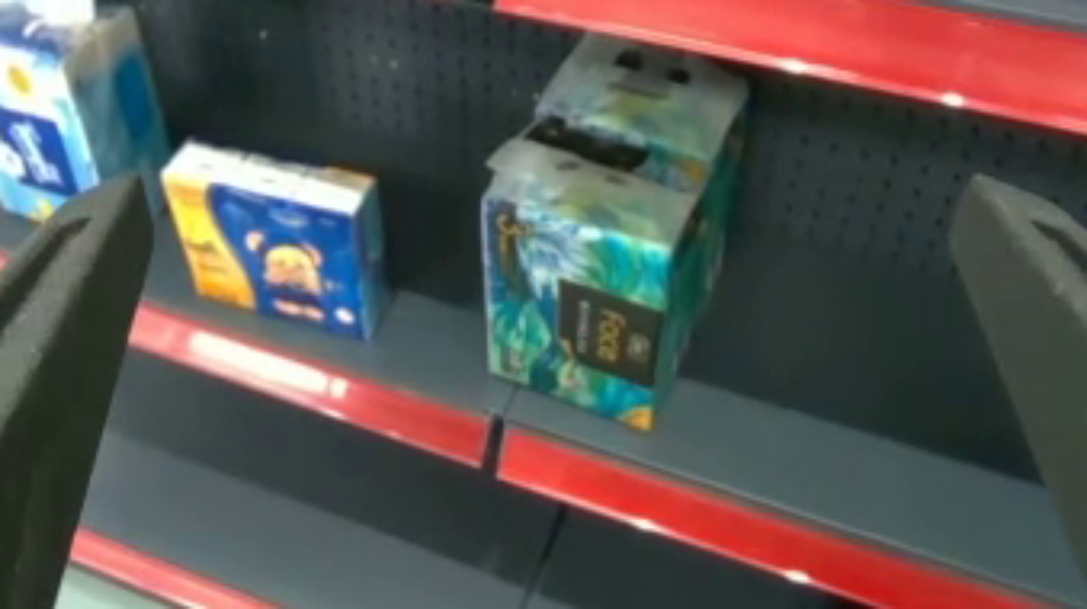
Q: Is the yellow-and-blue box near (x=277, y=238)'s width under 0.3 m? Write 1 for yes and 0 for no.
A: 1
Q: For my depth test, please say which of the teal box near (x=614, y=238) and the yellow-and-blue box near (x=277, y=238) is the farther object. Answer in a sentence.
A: The yellow-and-blue box is further away.
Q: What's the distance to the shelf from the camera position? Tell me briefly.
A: Estimated at 0.458 m.
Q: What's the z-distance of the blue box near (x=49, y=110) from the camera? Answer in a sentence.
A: The camera is 0.785 m from the blue box near (x=49, y=110).
